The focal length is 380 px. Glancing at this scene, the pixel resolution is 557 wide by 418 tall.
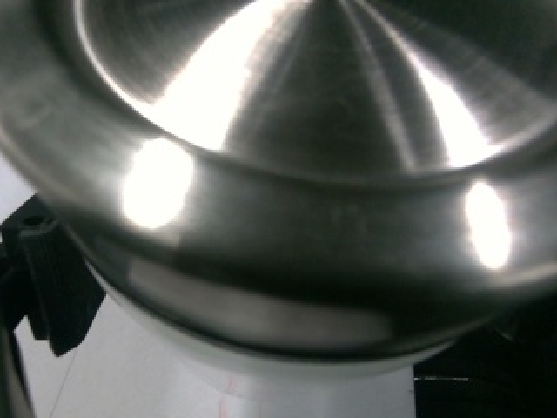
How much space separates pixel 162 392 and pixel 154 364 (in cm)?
1.7

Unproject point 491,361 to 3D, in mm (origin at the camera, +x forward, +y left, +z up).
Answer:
(243, -132, -95)

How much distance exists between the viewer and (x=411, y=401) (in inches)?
8.75

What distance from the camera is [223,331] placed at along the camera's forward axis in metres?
0.072

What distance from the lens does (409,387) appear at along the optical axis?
22.6 cm

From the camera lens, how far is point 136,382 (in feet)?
0.695

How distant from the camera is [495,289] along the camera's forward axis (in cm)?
7.1

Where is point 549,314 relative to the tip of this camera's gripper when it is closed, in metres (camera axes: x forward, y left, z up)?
(-0.030, -0.056, -0.025)

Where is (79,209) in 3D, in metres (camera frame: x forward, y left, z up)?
(0.076, 0.042, 0.000)

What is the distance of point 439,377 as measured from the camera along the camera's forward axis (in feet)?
0.769

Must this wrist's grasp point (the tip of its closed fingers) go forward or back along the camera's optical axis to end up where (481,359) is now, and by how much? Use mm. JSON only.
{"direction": "forward", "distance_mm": 136}

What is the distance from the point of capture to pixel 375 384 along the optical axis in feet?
0.740

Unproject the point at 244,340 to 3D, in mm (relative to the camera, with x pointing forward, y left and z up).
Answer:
(72, 7, -25)

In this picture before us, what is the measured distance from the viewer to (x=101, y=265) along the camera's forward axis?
3.04 inches

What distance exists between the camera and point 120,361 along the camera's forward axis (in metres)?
0.217

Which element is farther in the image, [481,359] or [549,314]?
[481,359]

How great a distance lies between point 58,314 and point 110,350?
0.166 m

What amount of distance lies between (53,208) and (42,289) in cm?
1.8

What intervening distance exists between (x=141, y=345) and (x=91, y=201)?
0.575 feet

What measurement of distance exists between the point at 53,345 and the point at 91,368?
0.162 meters
